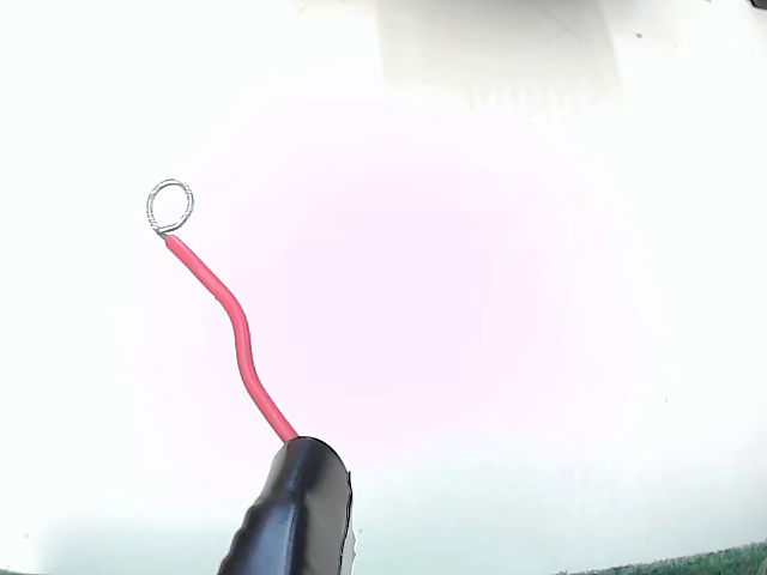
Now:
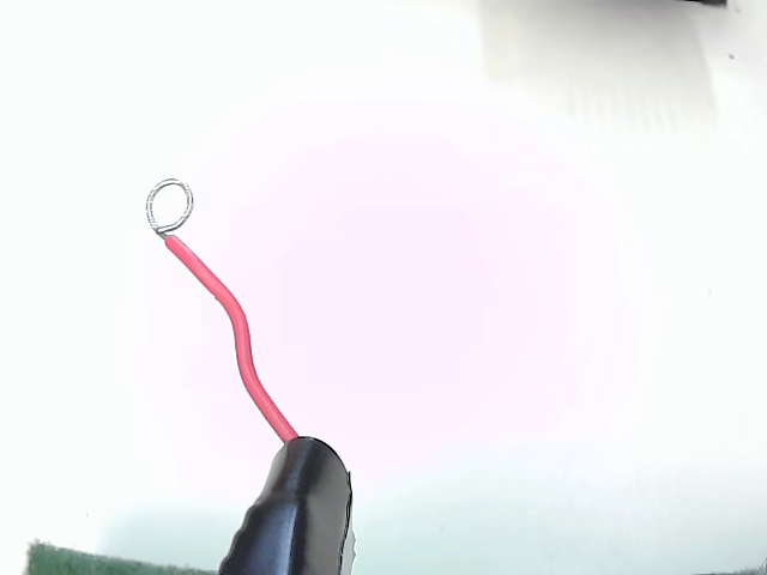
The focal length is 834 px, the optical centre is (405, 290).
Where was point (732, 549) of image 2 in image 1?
[665, 537]
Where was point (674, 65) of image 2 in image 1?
[578, 50]
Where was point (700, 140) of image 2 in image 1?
[607, 124]
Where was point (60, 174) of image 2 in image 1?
out of view
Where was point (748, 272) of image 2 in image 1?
[664, 254]
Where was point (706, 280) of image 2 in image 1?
[619, 266]
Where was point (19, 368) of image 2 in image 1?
out of view
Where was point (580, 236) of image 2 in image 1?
[485, 232]
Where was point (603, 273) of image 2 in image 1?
[510, 268]
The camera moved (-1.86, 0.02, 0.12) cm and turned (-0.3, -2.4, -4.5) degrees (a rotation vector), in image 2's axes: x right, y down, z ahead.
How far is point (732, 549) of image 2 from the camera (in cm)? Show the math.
Same point in image 1: (665, 537)
Lens distortion: too large to triangulate
Depth ≈ 21.8 cm
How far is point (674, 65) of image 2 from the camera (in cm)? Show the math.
Same point in image 1: (578, 50)
Lens distortion: too large to triangulate
Depth ≈ 29.6 cm
